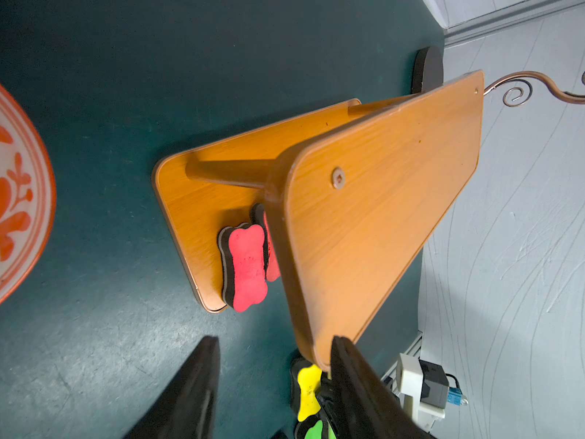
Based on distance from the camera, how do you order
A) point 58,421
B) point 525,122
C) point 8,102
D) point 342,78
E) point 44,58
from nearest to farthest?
point 8,102
point 44,58
point 58,421
point 342,78
point 525,122

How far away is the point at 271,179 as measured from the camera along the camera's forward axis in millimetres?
80

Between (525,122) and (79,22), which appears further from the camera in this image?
(525,122)

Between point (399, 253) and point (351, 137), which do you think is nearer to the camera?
point (351, 137)

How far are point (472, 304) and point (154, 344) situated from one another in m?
0.716

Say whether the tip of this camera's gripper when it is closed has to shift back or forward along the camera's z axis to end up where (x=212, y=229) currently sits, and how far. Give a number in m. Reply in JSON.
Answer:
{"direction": "forward", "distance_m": 0.112}

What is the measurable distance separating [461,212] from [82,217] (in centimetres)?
73.0

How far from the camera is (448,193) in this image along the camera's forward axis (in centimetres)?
21.0

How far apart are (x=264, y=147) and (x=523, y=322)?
0.693 meters

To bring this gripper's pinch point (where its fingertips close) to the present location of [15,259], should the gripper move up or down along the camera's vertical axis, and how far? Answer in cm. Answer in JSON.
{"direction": "up", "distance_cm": 3.2}

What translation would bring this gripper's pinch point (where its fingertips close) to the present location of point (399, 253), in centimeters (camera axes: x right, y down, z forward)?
(6.9, -2.9, 5.3)

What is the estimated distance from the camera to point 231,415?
0.863ft

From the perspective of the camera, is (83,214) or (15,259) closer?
(15,259)

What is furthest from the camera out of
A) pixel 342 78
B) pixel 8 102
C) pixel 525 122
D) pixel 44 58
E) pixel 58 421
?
pixel 525 122

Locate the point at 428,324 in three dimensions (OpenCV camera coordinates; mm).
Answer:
(369, 268, 712)

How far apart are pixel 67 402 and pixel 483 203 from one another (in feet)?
2.484

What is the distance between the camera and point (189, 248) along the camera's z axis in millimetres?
196

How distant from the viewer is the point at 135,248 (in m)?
0.174

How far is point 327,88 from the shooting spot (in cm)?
30.8

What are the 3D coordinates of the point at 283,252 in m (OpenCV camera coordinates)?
(-0.004, 0.010, 0.084)

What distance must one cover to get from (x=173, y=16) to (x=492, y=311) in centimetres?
78.9

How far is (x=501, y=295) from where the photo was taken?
23.76 inches

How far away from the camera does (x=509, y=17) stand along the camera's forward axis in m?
0.530

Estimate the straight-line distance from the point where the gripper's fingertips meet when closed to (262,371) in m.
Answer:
0.225

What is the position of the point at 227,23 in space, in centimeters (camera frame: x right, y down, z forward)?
(-5.6, -15.8, 20.3)

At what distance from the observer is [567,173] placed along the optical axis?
1.693 ft

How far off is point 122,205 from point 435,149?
0.215 m
